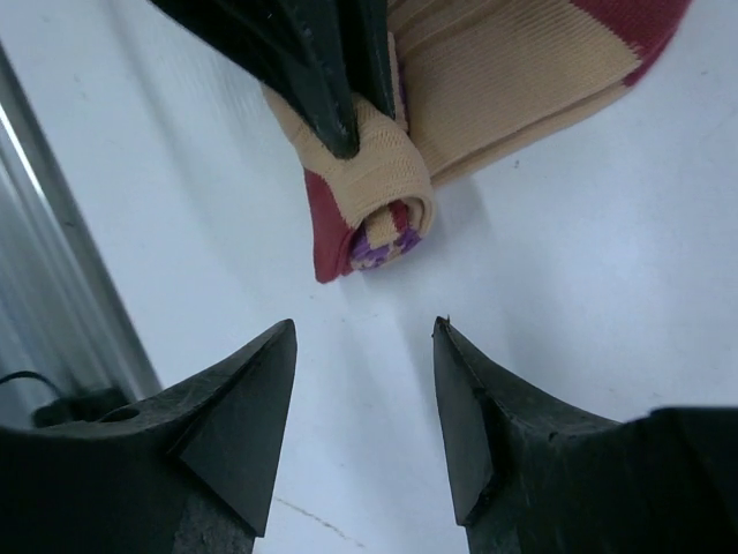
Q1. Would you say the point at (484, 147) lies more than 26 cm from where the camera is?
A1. no

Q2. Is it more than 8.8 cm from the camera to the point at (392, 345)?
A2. yes

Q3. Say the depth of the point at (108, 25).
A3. 20.8 cm

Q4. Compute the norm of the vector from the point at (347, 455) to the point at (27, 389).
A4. 21.3 cm

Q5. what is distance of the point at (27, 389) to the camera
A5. 28.5 cm

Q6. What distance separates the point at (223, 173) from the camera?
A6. 21.4 cm

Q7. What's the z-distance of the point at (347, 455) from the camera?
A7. 24.1 cm

